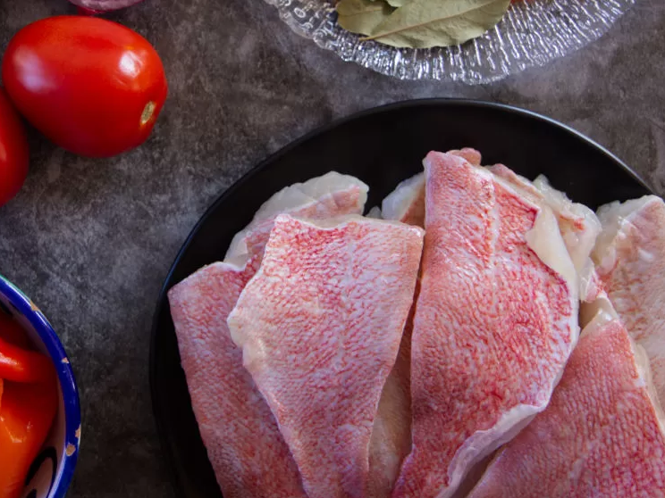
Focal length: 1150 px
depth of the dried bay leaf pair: 524 mm
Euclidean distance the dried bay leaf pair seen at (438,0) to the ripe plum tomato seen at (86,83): 164 mm
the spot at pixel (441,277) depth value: 478 mm
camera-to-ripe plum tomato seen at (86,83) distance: 491 mm
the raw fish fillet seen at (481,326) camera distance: 472 mm
